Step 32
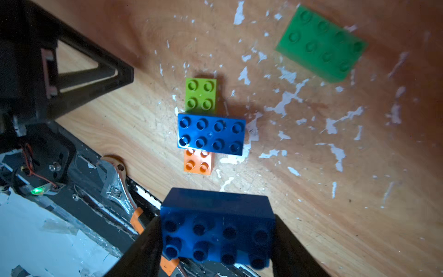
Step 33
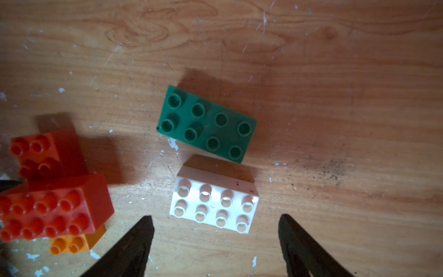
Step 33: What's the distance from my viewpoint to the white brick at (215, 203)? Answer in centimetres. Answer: 11.9 centimetres from the camera.
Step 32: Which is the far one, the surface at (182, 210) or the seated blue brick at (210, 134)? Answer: The seated blue brick at (210, 134) is further.
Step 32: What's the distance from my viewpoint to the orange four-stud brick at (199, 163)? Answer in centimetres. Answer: 17.2 centimetres, roughly.
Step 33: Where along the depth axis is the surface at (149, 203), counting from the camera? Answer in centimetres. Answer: Around 14.3 centimetres.
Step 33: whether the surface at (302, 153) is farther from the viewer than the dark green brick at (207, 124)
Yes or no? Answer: Yes
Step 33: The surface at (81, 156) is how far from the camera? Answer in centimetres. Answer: I'd say 13.4 centimetres.
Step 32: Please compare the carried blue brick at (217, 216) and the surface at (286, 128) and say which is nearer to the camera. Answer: The carried blue brick at (217, 216) is closest.
